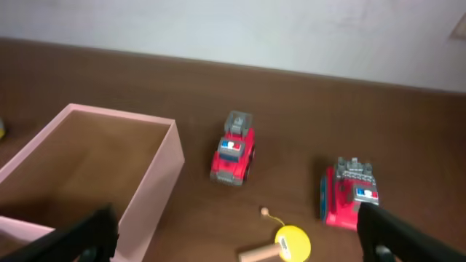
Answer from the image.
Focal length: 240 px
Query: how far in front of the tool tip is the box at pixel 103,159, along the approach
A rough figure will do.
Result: 30 centimeters
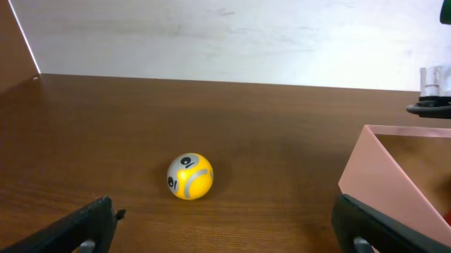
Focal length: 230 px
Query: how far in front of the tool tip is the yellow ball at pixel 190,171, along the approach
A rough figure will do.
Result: 15 centimeters
